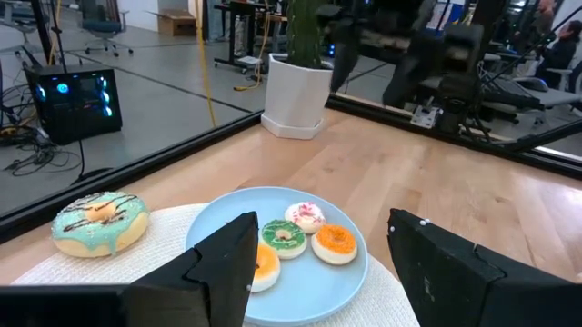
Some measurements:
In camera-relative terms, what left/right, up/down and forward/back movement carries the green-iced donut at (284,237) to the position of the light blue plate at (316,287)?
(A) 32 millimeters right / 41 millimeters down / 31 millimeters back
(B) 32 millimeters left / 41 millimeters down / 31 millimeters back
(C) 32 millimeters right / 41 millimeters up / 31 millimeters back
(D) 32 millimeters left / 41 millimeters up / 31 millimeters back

A

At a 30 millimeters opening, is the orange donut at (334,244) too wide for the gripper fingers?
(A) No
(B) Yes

B

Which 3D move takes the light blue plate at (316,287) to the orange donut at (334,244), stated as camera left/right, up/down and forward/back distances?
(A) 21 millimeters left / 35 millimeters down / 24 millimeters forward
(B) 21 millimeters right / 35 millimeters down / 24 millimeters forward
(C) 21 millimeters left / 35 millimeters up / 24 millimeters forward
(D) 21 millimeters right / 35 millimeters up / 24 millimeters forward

D

